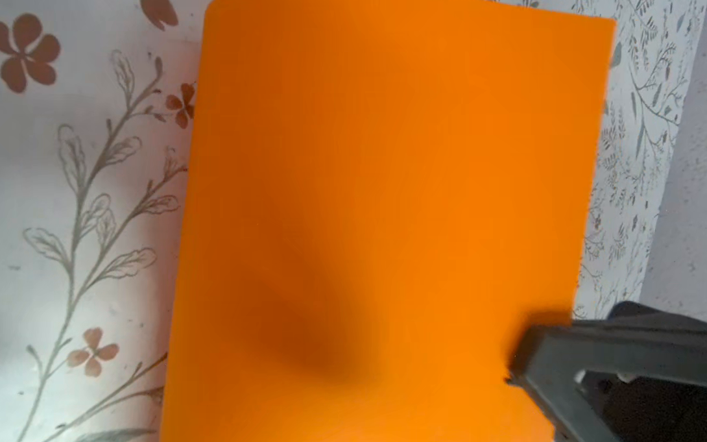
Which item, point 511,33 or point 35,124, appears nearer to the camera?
point 35,124

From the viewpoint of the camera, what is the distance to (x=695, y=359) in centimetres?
14.5

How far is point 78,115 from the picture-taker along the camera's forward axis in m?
0.10

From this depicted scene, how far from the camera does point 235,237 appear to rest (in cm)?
11.0

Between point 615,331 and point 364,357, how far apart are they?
77mm

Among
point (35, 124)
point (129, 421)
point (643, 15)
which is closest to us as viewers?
point (35, 124)

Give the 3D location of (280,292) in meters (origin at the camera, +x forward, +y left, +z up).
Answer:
(0.111, 0.019, -0.017)

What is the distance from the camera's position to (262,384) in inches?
4.39

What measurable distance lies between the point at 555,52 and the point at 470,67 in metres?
0.03

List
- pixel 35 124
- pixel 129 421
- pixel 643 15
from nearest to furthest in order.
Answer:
pixel 35 124 < pixel 129 421 < pixel 643 15

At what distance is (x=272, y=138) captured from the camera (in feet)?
0.35

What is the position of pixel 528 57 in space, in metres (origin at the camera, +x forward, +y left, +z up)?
(0.131, -0.044, 0.040)

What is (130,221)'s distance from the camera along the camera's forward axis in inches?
4.68

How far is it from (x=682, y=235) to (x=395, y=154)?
0.70 m

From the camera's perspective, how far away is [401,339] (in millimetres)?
124

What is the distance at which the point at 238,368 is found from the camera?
111mm

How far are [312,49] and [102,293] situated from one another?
3.41 inches

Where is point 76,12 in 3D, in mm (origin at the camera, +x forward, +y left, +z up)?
(100, 71, 51)

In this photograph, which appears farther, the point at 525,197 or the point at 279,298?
the point at 525,197

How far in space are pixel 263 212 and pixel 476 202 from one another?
0.193 feet

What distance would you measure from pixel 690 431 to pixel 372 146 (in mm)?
131

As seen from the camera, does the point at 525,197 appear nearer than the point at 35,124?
No

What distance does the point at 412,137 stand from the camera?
0.12m
